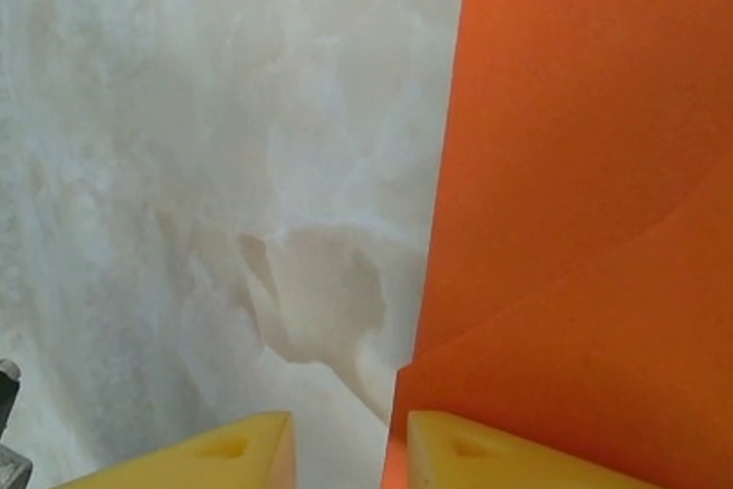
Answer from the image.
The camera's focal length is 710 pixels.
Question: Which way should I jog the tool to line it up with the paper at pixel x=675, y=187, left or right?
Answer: right

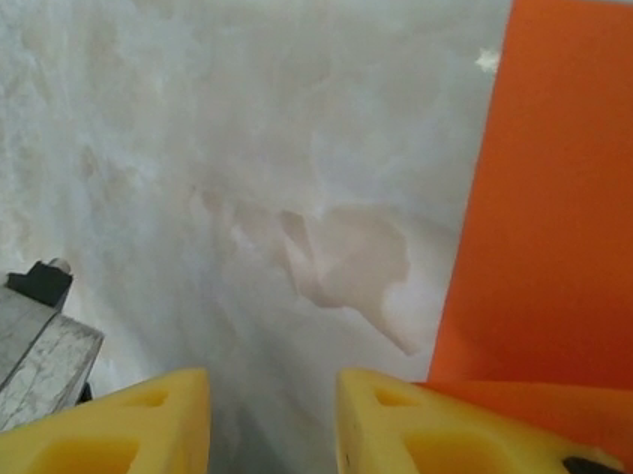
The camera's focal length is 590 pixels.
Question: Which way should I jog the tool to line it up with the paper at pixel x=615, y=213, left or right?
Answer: right

